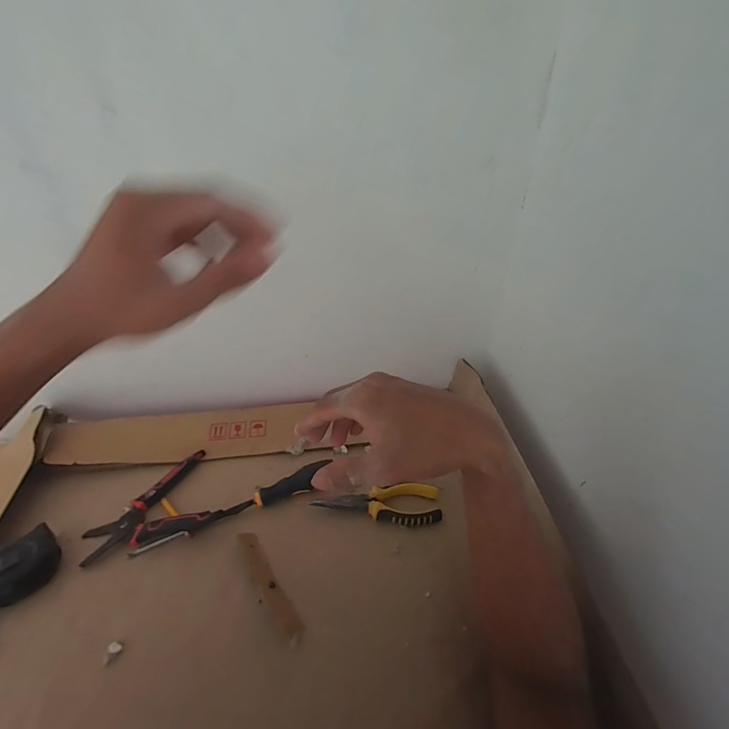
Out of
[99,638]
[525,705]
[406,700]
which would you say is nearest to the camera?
[525,705]

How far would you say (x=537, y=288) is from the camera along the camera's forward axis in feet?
1.578

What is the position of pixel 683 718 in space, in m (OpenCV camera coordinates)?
(0.250, 0.278, 0.293)

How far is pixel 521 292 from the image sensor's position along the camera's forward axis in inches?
19.76

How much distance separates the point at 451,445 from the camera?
0.237 metres

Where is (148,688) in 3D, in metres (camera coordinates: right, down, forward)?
(-0.196, 0.294, 0.340)

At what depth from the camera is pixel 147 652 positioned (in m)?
0.358

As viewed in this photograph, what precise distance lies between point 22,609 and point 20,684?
0.074m

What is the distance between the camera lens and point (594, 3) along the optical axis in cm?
34.2

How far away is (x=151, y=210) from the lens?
0.195m

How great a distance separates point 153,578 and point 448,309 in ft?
1.642

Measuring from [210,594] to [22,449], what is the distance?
339 millimetres

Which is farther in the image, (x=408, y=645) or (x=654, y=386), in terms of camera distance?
(x=408, y=645)

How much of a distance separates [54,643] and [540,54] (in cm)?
75.8

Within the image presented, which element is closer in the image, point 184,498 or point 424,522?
point 424,522

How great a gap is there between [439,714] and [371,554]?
148 millimetres

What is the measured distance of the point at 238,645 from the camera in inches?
14.23

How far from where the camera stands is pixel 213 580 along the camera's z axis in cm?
40.2

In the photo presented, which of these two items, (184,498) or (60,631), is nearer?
(60,631)

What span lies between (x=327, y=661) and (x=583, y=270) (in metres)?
0.487

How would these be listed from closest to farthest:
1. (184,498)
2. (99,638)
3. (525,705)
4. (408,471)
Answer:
(408,471) < (525,705) < (99,638) < (184,498)

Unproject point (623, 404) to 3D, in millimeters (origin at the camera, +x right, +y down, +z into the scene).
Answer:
(239, 37, 345)

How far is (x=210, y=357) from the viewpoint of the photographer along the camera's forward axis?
1.954 feet
